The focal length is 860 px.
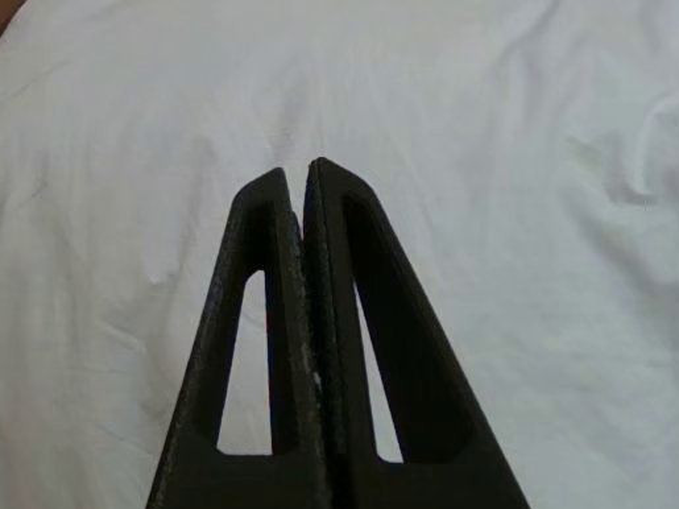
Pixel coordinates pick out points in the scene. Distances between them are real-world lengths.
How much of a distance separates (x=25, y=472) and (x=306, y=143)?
0.866 feet

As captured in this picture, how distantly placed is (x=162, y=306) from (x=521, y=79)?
0.715ft

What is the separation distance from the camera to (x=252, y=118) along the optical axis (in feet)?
1.457

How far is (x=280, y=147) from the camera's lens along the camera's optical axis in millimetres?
436

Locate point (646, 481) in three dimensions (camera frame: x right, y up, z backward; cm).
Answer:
(14.2, -10.6, -42.0)

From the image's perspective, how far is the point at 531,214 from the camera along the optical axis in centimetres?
42.3

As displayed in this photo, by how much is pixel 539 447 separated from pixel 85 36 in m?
0.353

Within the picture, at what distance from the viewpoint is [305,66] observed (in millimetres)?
457

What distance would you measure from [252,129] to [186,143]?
3.6cm

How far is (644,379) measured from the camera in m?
0.427

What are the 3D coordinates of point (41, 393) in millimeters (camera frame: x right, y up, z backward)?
(-170, -80, -470)

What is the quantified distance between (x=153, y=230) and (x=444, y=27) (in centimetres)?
19.5

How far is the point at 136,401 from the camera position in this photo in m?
0.449

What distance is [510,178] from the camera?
425 millimetres

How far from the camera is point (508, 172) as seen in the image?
0.426 meters

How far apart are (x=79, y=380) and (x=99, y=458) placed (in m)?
0.046

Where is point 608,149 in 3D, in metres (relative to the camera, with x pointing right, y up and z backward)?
(0.129, 0.051, -0.431)

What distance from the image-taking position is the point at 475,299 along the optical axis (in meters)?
0.412
